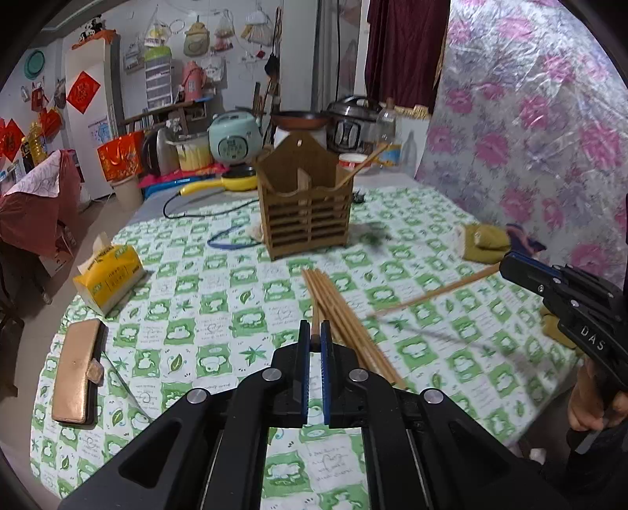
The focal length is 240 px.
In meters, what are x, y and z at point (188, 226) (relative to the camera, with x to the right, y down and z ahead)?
(-0.290, -0.092, 0.493)

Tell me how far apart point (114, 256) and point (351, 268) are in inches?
15.71

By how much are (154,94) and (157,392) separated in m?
2.229

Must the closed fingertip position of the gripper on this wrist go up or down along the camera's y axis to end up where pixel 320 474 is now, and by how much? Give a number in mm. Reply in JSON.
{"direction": "down", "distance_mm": 147}

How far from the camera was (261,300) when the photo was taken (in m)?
0.328

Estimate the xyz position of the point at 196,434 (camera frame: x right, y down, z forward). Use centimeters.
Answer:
(-3.2, 4.4, 4.7)

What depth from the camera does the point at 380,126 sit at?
30.96 inches

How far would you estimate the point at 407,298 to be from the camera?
0.333 meters

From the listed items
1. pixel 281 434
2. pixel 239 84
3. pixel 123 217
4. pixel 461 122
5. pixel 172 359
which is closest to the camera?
pixel 281 434

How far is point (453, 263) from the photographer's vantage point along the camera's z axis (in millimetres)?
402

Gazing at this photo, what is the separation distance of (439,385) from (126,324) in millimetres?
424

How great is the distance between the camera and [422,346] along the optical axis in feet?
0.882

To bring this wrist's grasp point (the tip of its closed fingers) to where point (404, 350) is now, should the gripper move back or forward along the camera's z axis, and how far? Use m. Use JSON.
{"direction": "forward", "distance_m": 0.135}

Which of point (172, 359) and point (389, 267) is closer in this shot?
point (172, 359)

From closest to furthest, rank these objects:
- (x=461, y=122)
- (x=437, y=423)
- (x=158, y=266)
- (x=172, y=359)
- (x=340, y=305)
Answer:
(x=437, y=423) → (x=172, y=359) → (x=340, y=305) → (x=158, y=266) → (x=461, y=122)

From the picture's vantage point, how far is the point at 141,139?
132.6cm

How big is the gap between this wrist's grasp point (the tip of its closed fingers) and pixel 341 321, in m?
0.177

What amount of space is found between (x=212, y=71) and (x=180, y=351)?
235.7 cm

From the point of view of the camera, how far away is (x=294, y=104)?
1905 mm

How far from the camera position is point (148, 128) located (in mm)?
1496

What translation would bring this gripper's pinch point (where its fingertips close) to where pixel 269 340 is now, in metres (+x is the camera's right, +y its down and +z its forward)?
(-0.055, 0.053, 0.146)

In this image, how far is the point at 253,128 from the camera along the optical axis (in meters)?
0.797

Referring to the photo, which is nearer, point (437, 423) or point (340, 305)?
point (437, 423)

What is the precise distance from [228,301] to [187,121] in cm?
203.4

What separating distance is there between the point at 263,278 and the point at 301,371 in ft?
0.961

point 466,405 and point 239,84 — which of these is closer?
point 466,405

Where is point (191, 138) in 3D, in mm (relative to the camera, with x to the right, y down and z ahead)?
(-498, -519, 779)
